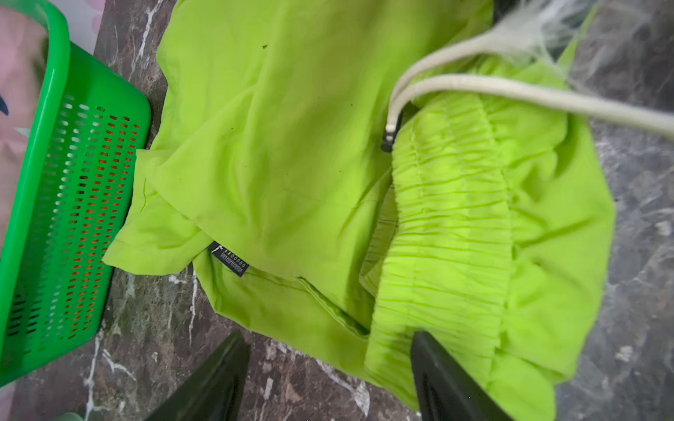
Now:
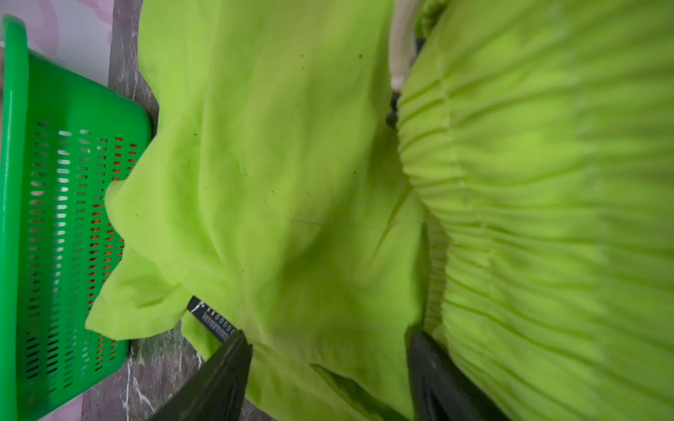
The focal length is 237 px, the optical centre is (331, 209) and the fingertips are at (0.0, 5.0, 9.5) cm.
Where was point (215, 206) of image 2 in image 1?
[250, 179]
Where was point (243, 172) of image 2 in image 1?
[269, 159]
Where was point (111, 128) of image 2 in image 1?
[121, 109]
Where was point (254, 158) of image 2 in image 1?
[278, 151]
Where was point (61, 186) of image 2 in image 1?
[71, 153]
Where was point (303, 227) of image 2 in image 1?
[305, 200]
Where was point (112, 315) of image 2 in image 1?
[132, 255]
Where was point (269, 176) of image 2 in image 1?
[286, 164]
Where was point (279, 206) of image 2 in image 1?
[291, 184]
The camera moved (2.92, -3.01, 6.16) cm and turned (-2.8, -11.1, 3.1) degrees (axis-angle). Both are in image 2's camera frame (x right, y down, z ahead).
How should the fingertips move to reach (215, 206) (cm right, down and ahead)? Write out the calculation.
In image 1: (250, 179)
Lens distortion: small
Corrected for the turn = (250, 179) rotated by (2.8, 11.1, -3.1) degrees = (297, 172)
Disparity in x = 297 − 215 = 82 px
Pixels from centre = 297 − 331 = -34 px
Depth = (focal length × move right − pixels from centre × move ahead) ÷ disparity = (237 × 2.92 − (-34) × 6.16) ÷ 82 = (692.04 − (-209.44)) ÷ 82 = 901.48 ÷ 82 = 11.0 cm
Right of the camera = (x − centre x) × depth ÷ focal length = (215 − 331) × 11.0 ÷ 237 = -5.4 cm
Down from the camera = (y − centre y) × depth ÷ focal length = (206 − 209) × 11.0 ÷ 237 = -0.1 cm
Offset = (right, down, depth) − fingertips = (-5.4, -0.1, 11.0) − (0.0, 5.0, 9.5) = (-5.4, -5.1, 1.5) cm
Between the fingers? no
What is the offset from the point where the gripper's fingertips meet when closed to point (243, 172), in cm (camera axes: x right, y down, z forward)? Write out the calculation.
In image 1: (269, 159)
Lens distortion: small
Corrected for the turn = (269, 159) rotated by (2.8, 11.1, -3.1) degrees = (313, 151)
Disparity in x = 313 − 243 = 70 px
Pixels from centre = 313 − 331 = -18 px
Depth = (focal length × move right − pixels from centre × move ahead) ÷ disparity = (237 × 2.92 − (-18) × 6.16) ÷ 70 = (692.04 − (-110.88)) ÷ 70 = 802.92 ÷ 70 = 11.5 cm
Right of the camera = (x − centre x) × depth ÷ focal length = (243 − 331) × 11.5 ÷ 237 = -4.3 cm
Down from the camera = (y − centre y) × depth ÷ focal length = (172 − 209) × 11.5 ÷ 237 = -1.8 cm
Offset = (right, down, depth) − fingertips = (-4.3, -1.8, 11.5) − (0.0, 5.0, 9.5) = (-4.3, -6.8, 2.0) cm
Between the fingers? no
